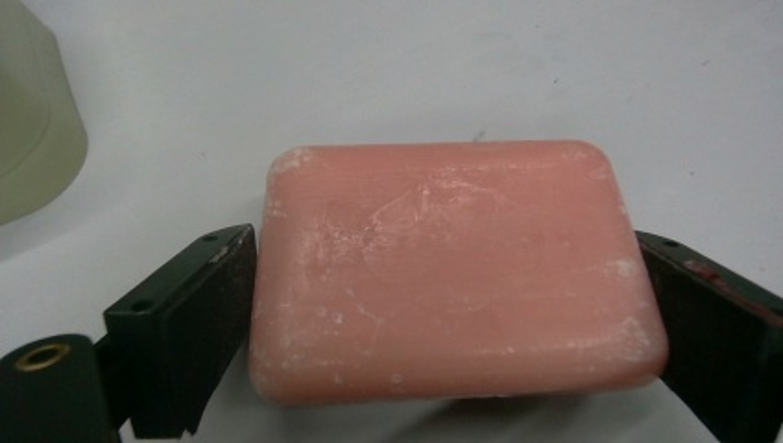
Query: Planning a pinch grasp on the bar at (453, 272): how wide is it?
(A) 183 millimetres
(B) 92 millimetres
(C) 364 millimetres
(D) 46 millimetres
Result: D
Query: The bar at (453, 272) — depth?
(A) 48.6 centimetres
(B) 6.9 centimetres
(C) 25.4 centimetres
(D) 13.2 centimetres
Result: B
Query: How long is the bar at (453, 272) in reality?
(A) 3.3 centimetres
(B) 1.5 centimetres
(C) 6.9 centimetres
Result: C
